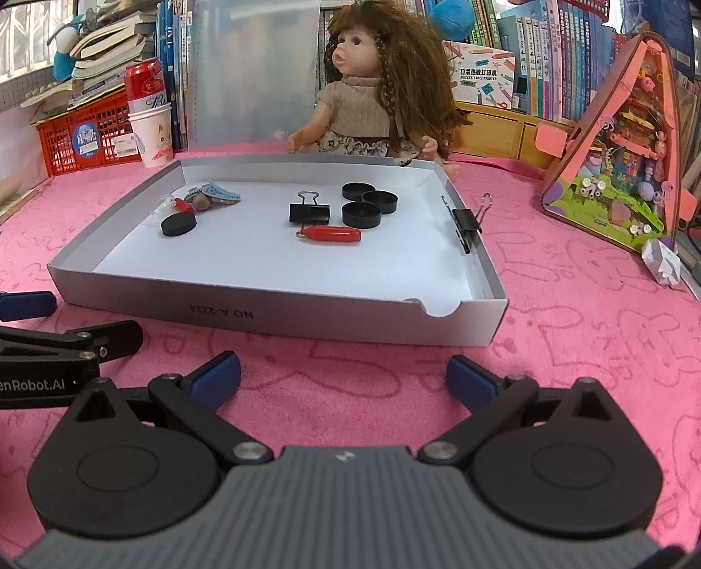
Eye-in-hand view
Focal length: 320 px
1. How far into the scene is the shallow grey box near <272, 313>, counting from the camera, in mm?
~161 millimeters
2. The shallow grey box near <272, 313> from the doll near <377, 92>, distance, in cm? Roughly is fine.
~32 centimeters
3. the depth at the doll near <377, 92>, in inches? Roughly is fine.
~14 inches
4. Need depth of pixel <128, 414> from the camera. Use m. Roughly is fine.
~0.06 meters
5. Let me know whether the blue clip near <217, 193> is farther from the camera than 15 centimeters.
Yes
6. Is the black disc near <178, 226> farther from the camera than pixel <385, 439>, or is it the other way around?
The black disc near <178, 226>
